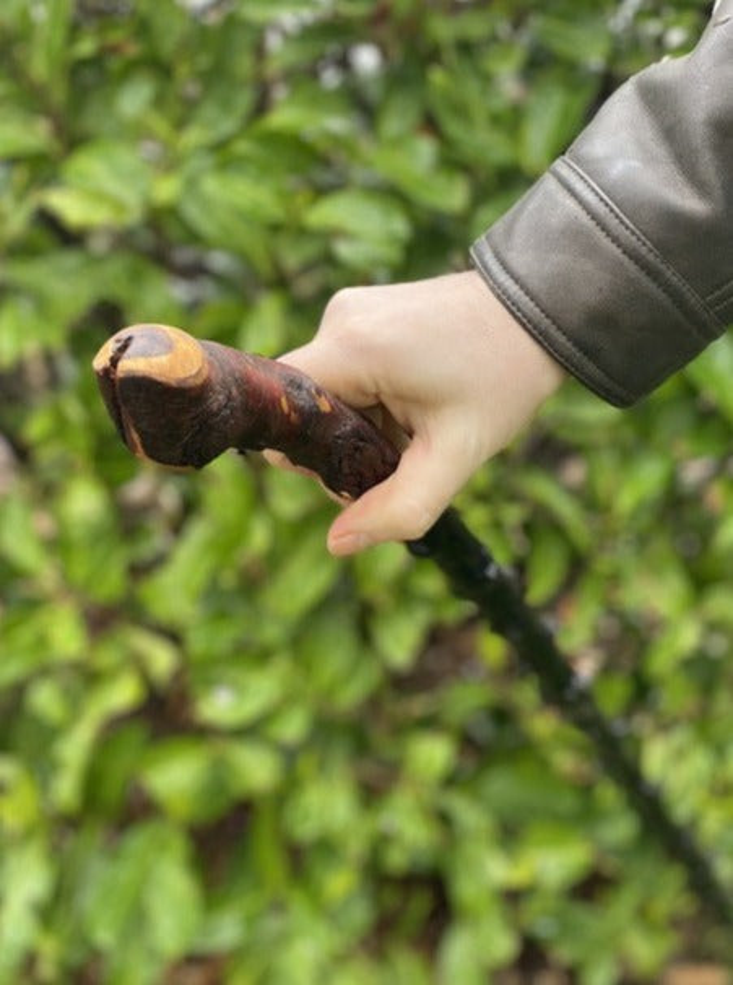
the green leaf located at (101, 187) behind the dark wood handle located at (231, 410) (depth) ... 43.7 centimetres
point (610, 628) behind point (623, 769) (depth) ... 32.4 centimetres
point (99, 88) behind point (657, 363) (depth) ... 33.4 centimetres
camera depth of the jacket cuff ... 86.2 centimetres
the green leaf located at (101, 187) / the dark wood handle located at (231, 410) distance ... 47.8 centimetres
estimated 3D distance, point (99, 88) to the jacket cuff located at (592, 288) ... 48.4 centimetres
